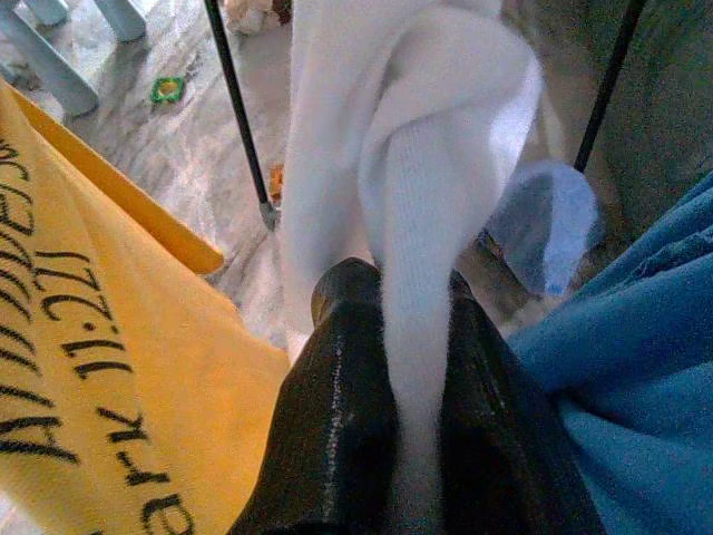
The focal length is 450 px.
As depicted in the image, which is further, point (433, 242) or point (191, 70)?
point (191, 70)

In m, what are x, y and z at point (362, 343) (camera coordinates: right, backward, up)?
(0.001, -0.062, -0.011)

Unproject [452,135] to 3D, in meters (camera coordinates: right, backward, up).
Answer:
(0.016, -0.075, 0.021)

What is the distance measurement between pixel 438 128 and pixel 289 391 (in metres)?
0.05

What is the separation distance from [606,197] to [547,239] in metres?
0.15

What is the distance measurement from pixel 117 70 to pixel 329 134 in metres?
1.22

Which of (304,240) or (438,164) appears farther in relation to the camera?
(304,240)

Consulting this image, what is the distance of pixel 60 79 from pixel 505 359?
1241 millimetres

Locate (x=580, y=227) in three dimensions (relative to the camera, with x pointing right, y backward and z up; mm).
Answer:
(389, -783, 62)

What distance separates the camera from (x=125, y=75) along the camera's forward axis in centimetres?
107.7

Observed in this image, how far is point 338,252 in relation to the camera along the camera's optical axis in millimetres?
102

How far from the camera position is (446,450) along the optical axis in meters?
0.06

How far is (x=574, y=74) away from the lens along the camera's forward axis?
95.5 centimetres

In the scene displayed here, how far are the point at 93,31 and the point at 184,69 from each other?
28.3 centimetres

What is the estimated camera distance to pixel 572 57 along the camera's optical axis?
3.183ft

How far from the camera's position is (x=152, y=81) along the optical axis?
1.06 m

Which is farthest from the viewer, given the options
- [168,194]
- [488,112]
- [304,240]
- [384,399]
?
[168,194]

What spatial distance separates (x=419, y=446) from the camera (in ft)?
0.19

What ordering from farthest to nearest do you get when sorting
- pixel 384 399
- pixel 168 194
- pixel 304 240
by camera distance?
pixel 168 194 > pixel 304 240 > pixel 384 399

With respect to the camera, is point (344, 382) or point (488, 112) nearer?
point (344, 382)

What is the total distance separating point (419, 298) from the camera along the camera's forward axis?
0.06m

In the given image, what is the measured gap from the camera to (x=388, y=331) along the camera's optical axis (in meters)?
0.06
